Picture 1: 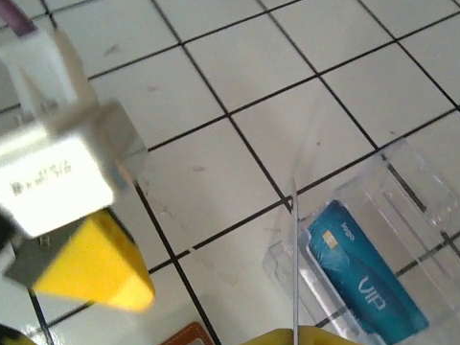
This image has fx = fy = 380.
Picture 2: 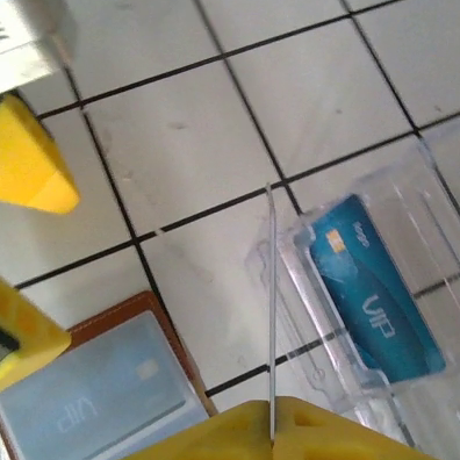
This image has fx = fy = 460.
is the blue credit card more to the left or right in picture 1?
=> right
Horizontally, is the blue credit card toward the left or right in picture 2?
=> right
